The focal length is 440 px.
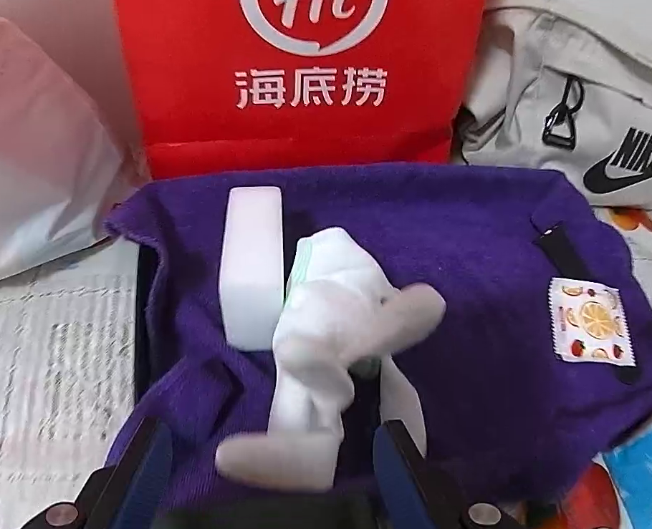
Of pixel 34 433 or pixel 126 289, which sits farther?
pixel 126 289

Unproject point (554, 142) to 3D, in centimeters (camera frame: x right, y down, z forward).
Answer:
(19.3, -10.6, 32.4)

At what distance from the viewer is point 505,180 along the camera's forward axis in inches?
13.02

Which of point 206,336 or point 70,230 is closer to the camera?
point 206,336

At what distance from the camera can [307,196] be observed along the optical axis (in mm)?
296

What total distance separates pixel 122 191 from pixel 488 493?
0.963 ft

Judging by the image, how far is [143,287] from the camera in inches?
8.54

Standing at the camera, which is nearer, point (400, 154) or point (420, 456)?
point (420, 456)

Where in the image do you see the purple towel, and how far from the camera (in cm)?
(459, 250), 30.6 cm

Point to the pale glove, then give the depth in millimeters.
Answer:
(337, 321), 170 millimeters

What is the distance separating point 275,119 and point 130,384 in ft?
0.612

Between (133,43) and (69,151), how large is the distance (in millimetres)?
76

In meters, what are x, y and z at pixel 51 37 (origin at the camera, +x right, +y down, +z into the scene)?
(-0.214, -0.195, 0.273)

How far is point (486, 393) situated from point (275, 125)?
21.1 cm

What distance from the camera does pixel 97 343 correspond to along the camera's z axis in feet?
0.740

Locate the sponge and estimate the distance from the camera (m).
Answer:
(253,264), 0.203 m

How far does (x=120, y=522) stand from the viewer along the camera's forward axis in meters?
0.067

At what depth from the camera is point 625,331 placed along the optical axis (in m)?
0.259

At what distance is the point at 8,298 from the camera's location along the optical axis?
235 mm

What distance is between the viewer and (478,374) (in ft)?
0.782
